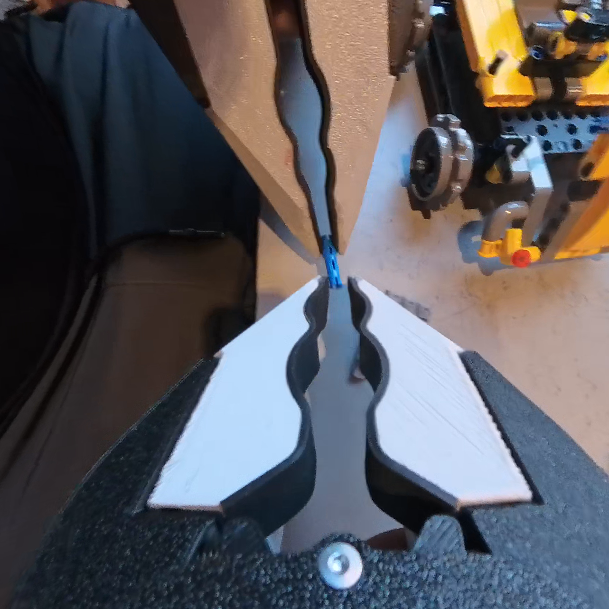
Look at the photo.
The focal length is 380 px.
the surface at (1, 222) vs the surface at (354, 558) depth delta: 155 mm
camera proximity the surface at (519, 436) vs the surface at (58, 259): The surface at (519, 436)
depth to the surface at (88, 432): 227 mm
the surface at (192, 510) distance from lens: 63 mm
